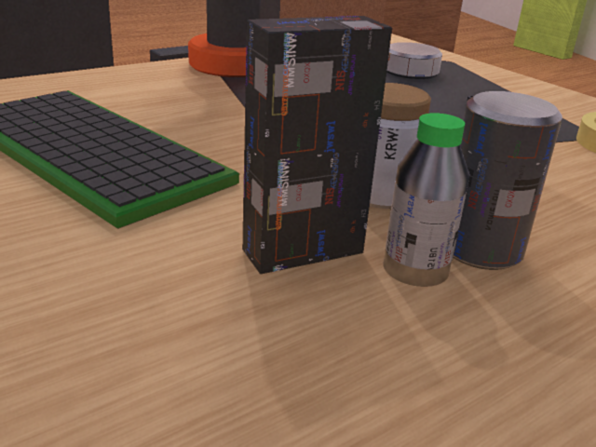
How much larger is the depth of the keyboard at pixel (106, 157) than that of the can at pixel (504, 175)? about 0.140 m
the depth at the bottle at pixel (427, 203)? about 0.427 m
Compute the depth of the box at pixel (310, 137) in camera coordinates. about 0.423 m
